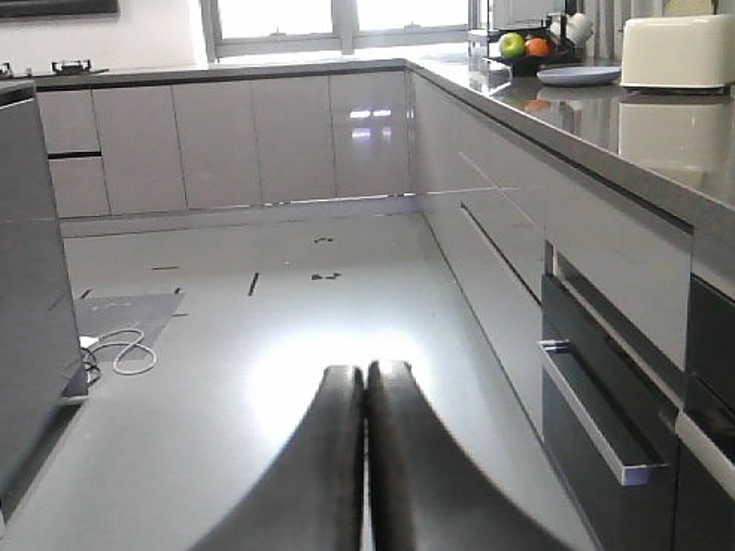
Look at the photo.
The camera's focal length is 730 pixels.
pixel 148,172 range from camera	3.76 meters
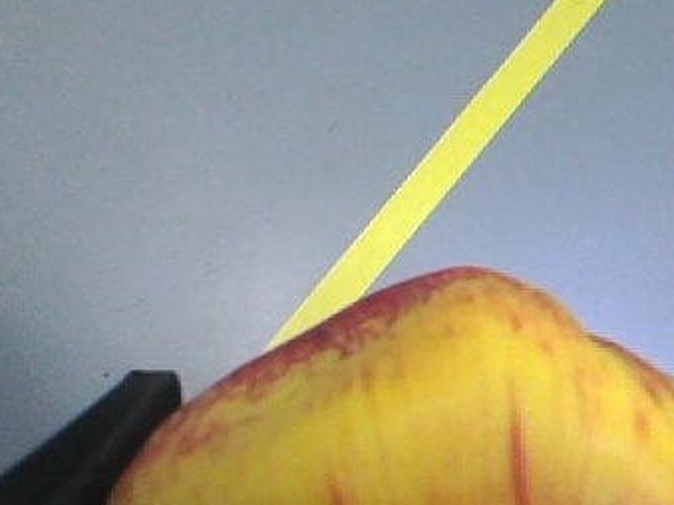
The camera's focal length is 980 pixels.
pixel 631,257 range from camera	1.06 meters
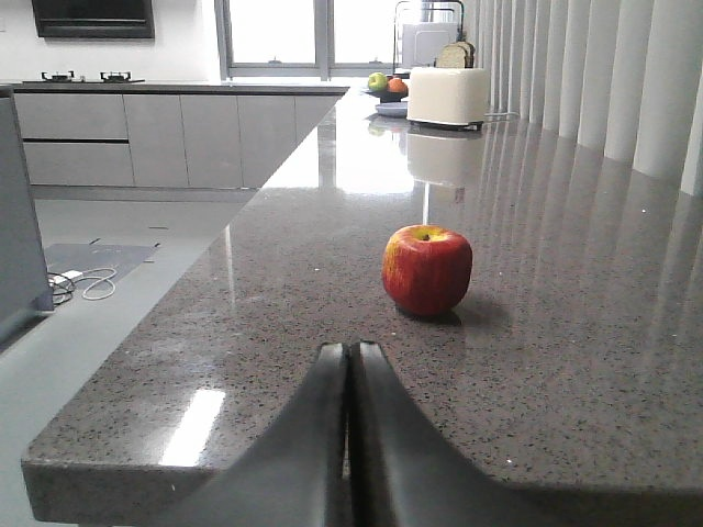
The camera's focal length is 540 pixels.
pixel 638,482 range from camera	0.27 meters
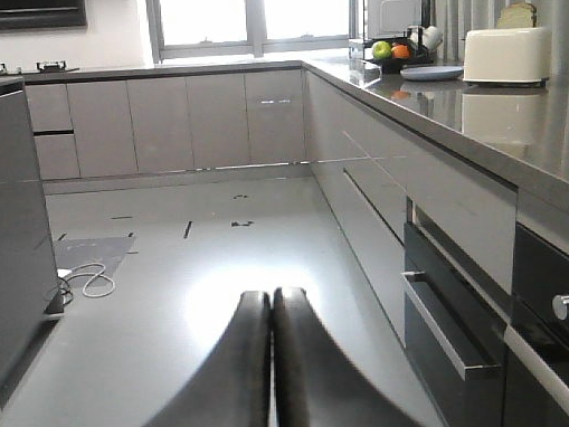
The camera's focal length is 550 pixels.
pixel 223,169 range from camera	3.91 meters
